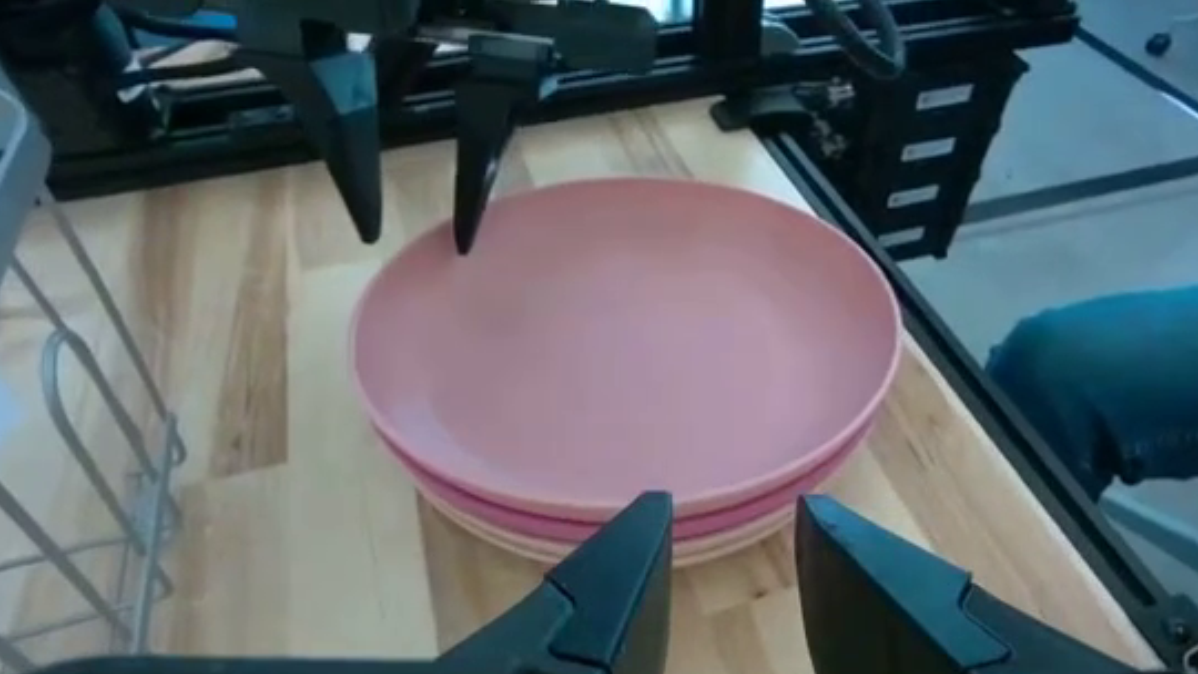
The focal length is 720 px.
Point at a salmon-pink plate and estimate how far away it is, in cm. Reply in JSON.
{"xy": [651, 344], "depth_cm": 29.8}
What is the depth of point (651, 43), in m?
0.242
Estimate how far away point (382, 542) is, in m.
0.258
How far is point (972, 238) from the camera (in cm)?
158.8
